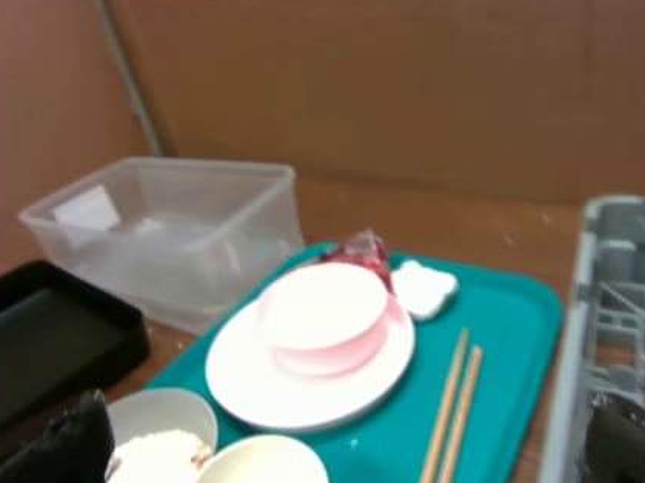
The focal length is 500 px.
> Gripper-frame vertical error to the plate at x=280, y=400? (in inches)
Down 8.9 in.
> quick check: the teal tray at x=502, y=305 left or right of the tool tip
Right.
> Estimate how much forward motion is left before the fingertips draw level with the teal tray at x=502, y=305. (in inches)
13.2 in.
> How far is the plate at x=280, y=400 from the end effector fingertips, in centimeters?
34.0 cm.
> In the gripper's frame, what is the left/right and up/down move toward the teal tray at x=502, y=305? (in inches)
Right 5.8 in and down 7.4 in.
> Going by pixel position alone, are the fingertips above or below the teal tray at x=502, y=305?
Below.
